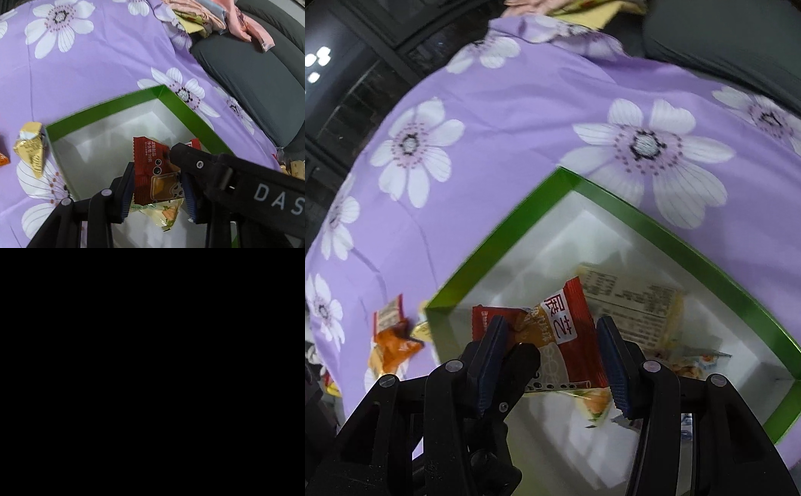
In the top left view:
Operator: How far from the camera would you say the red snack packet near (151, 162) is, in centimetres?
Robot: 11.5 cm.
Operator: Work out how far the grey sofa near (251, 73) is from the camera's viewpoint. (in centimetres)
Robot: Roughly 47.0 cm from the viewpoint.
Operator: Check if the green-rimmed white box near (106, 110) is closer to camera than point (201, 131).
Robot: Yep
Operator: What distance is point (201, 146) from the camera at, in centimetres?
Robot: 22.7 cm from the camera.
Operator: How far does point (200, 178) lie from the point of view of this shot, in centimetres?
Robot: Point (200, 178) sits about 7.9 cm away.
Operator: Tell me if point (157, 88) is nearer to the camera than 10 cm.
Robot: Nope
